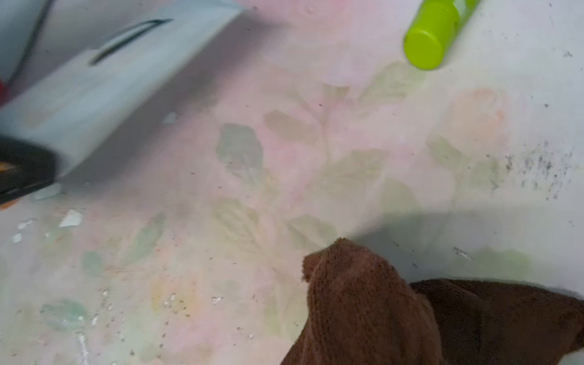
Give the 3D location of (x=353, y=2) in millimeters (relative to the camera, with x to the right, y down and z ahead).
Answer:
(50, -128, 272)

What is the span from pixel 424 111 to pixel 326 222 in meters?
0.09

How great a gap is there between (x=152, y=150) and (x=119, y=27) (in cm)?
12.6

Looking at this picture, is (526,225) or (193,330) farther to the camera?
(193,330)

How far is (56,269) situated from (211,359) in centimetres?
13.2

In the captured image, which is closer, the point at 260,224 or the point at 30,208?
the point at 260,224

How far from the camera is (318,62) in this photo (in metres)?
0.26

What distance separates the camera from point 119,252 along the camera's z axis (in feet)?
0.83

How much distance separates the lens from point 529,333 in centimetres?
13.9

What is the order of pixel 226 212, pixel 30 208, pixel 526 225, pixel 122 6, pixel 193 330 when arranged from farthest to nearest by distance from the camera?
pixel 122 6 > pixel 30 208 > pixel 226 212 > pixel 193 330 > pixel 526 225

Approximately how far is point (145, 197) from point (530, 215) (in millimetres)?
251

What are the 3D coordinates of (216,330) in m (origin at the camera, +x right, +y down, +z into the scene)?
(-0.043, 0.083, 0.207)

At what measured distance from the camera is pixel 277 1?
297 mm

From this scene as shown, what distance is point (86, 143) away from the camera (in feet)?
0.68

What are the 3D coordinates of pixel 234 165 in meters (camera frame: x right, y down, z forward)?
(-0.036, -0.009, 0.249)

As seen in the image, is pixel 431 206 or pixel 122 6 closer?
pixel 431 206

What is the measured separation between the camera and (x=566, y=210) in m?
0.16

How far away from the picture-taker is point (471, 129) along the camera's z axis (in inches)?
7.89

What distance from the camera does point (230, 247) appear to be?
0.739 ft

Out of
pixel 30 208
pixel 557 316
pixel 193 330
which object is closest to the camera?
pixel 557 316

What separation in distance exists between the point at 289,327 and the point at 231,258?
0.186ft

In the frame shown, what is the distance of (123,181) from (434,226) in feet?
0.72

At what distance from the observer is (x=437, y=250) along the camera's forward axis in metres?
0.18
